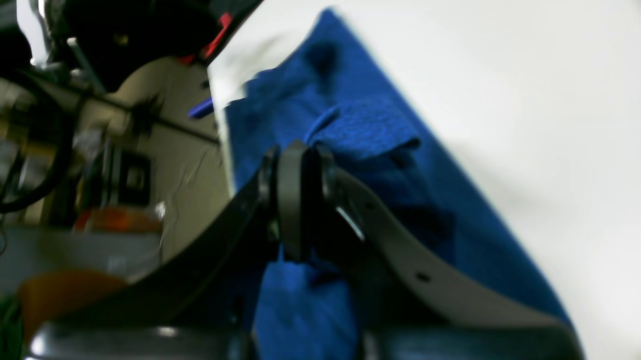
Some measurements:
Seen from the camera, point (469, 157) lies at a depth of 143 mm.
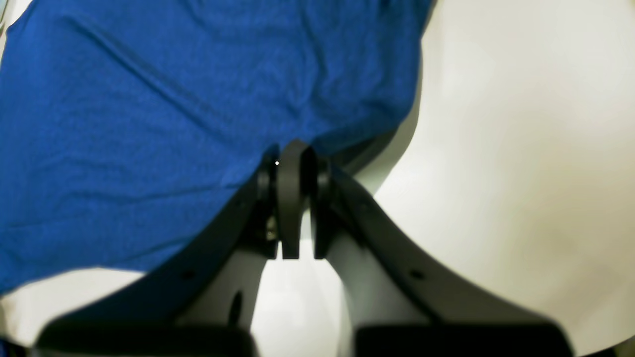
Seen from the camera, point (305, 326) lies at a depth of 182 mm.
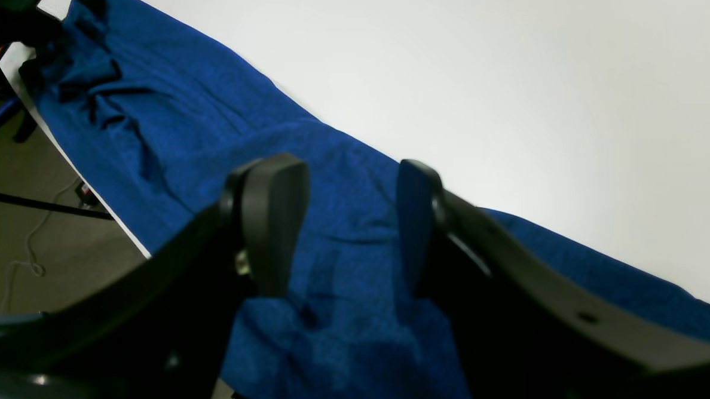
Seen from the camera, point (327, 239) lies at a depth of 229 mm.
